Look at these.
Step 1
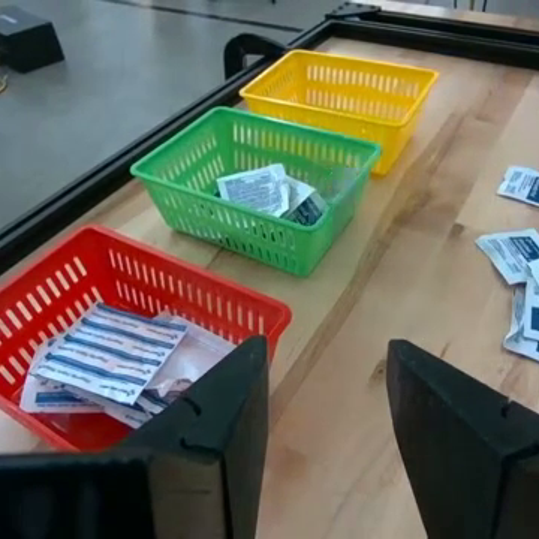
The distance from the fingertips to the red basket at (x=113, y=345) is 18.9 cm.
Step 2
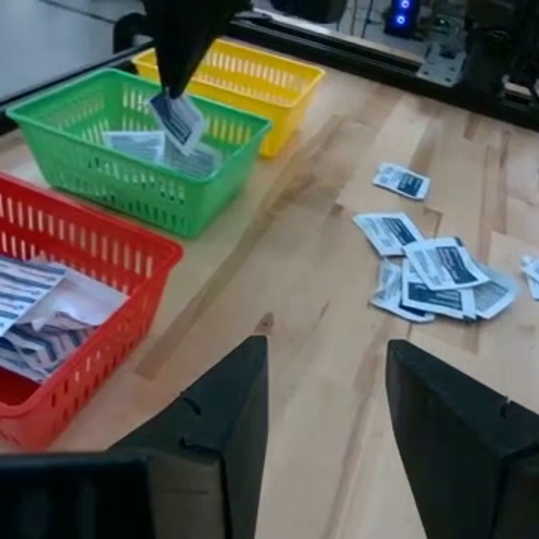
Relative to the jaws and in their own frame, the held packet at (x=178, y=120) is 8.6 cm left, 4.1 cm up and 25.1 cm forward.
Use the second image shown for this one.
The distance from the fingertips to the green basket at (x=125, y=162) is 24.6 cm.
